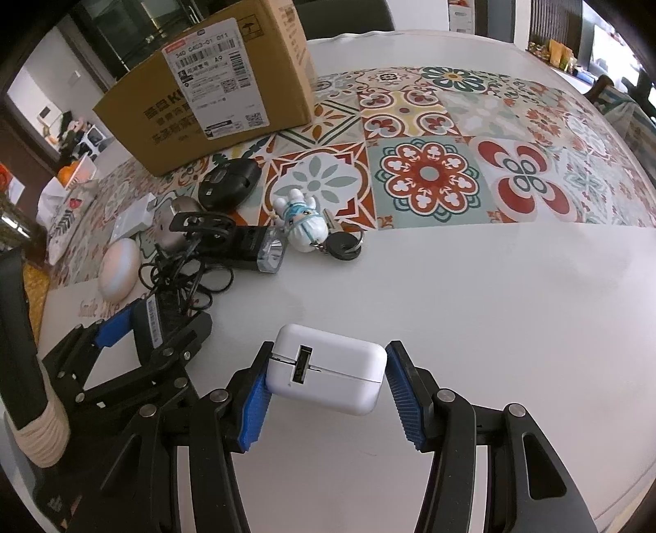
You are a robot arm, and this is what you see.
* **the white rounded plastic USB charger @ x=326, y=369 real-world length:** 4.2 cm
